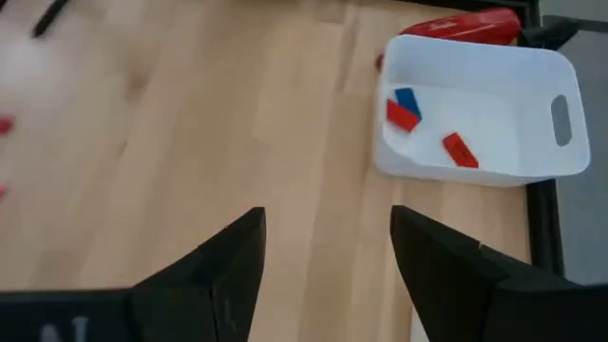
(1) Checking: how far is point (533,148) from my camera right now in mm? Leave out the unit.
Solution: 347
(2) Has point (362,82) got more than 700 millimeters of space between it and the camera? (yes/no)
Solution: No.
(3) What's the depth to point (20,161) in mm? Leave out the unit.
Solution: 360
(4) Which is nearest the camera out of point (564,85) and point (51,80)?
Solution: point (564,85)
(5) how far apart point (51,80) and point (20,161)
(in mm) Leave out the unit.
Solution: 114
